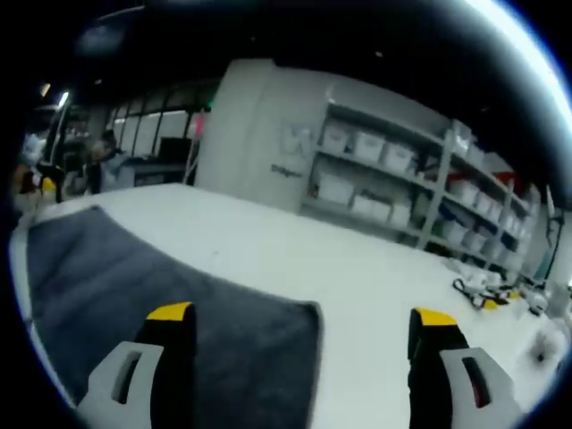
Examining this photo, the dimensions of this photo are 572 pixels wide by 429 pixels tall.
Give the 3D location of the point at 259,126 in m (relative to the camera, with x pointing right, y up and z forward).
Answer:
(-0.545, 1.388, 2.441)

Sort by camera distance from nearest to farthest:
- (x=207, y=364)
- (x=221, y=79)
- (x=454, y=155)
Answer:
(x=207, y=364), (x=454, y=155), (x=221, y=79)

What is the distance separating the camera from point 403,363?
0.190 meters

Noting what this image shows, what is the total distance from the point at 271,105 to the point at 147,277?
278.1 centimetres

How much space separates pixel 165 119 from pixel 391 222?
4.892 m

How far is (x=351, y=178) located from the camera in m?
2.444

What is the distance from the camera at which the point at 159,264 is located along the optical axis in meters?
0.275

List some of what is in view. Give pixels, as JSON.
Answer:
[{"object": "towel", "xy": [134, 286]}]

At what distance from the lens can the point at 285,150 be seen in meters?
2.489

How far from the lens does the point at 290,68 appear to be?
85.54 inches

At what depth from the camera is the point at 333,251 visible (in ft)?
1.886

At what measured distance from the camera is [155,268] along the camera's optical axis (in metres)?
0.262

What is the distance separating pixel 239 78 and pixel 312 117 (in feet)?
4.363

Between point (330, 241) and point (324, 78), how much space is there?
266.4 centimetres

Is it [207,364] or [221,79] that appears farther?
[221,79]

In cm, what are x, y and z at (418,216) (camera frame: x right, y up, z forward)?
(176.0, 9.1, 236.1)

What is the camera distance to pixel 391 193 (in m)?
2.402

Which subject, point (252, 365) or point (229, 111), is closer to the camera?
point (252, 365)
